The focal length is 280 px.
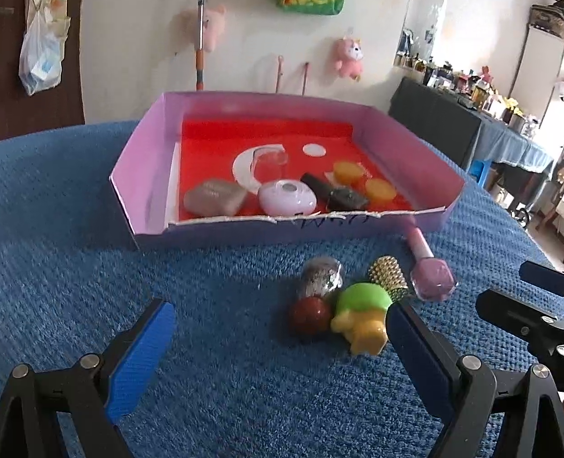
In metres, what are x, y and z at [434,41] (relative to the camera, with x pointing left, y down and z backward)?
(-0.984, -1.196, -1.299)

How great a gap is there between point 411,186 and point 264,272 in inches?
9.23

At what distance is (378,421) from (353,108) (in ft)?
1.313

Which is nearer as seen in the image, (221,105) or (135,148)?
(135,148)

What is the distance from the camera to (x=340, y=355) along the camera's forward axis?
164 mm

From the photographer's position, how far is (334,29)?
3.875 ft

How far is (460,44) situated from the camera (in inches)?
51.93

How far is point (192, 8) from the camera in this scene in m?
0.966

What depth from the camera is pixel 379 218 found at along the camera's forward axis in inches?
8.93

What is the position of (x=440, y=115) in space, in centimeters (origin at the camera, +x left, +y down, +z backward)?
(-81.5, -58.0, -118.8)

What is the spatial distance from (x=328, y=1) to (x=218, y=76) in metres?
0.659

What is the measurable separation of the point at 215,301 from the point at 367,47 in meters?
1.613

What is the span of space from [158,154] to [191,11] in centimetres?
119.3

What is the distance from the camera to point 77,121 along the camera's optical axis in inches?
42.67

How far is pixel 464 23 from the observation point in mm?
1213

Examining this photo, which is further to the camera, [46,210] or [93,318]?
[46,210]

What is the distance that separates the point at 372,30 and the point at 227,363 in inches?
65.83

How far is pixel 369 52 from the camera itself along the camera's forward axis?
1299mm

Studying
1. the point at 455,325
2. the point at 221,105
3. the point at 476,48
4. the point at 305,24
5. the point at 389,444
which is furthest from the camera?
the point at 476,48

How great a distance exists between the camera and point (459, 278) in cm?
23.1

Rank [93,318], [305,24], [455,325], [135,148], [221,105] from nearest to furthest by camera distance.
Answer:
[93,318]
[455,325]
[135,148]
[221,105]
[305,24]

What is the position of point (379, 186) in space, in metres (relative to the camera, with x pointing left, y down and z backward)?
(-0.109, -0.047, -0.298)

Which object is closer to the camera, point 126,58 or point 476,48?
point 126,58
